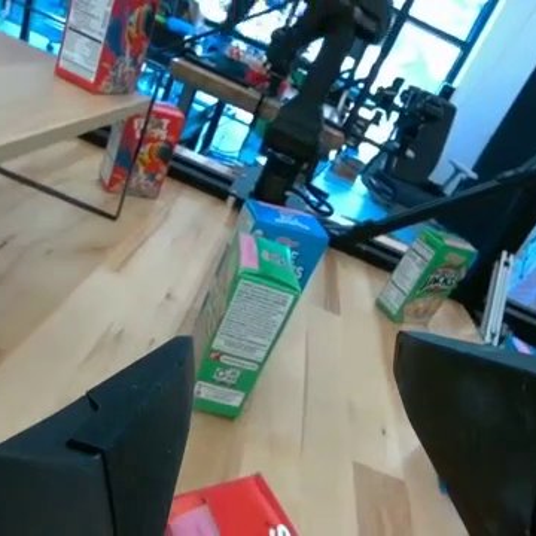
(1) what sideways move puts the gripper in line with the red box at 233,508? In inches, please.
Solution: left by 0.6 in
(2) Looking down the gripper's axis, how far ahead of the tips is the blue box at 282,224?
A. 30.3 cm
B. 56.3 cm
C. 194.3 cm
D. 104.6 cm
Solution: A. 30.3 cm
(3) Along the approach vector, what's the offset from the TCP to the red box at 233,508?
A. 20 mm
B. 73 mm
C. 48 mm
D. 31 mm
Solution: A. 20 mm
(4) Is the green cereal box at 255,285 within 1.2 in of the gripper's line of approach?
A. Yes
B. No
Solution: B. No
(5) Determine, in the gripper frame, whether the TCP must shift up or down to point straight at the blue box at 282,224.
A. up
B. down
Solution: B. down
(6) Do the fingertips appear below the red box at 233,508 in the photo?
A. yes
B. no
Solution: B. no
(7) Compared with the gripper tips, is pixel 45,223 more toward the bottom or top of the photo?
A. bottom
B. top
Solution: B. top
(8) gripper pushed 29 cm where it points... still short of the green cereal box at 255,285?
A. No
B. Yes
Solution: A. No
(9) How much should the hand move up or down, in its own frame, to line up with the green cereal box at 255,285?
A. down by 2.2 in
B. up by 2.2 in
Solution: A. down by 2.2 in
